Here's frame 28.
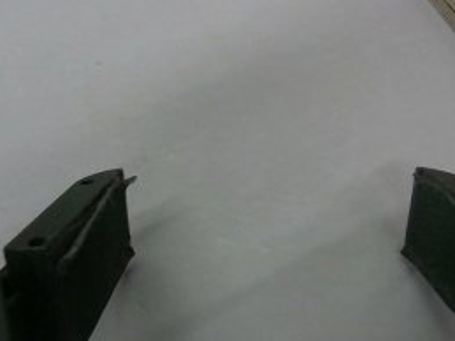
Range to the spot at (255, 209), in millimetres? About 110 mm
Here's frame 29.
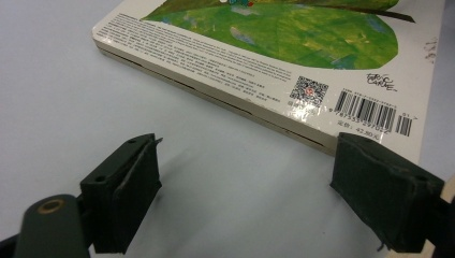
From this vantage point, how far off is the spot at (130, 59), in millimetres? About 133 mm
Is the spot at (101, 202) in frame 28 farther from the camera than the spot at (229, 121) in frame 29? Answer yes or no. No
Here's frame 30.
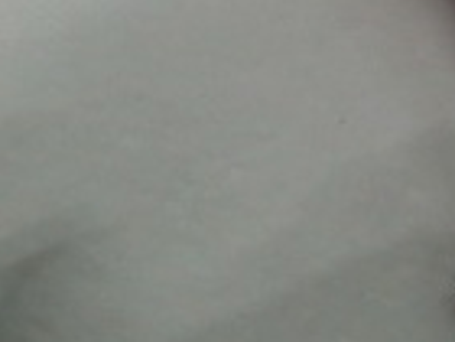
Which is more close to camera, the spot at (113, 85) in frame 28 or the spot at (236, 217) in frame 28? The spot at (236, 217) in frame 28
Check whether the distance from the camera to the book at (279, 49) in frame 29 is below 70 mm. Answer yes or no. No
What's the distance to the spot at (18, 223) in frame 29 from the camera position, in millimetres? About 93 mm
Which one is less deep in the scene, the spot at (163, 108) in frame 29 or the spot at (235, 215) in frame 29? The spot at (235, 215) in frame 29
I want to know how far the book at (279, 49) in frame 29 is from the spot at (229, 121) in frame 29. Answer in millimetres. About 45 mm
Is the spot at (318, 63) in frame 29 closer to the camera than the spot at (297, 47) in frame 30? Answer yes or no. Yes
